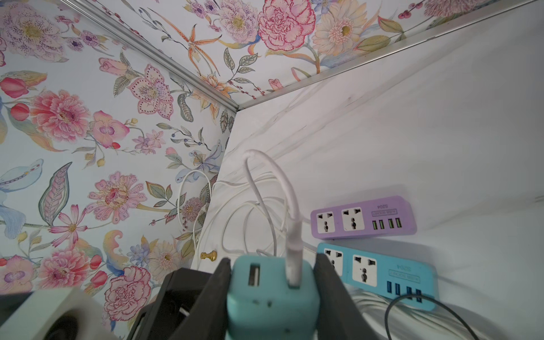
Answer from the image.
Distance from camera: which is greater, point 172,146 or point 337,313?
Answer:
point 172,146
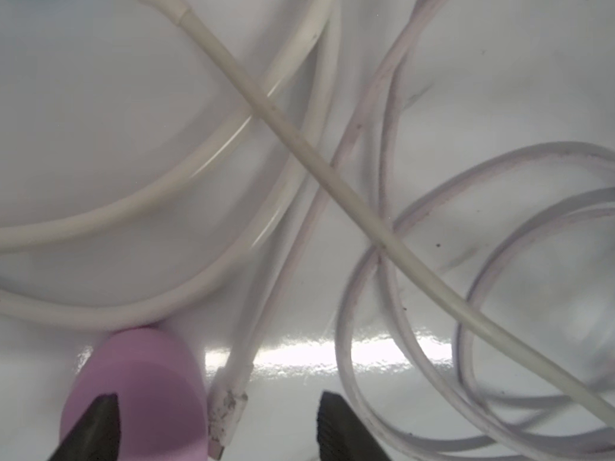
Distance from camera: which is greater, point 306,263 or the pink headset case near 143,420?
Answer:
point 306,263
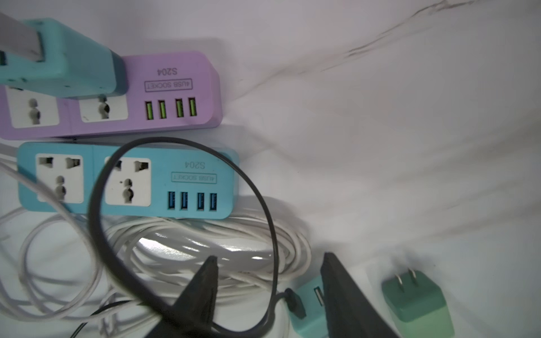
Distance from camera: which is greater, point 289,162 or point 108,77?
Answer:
point 289,162
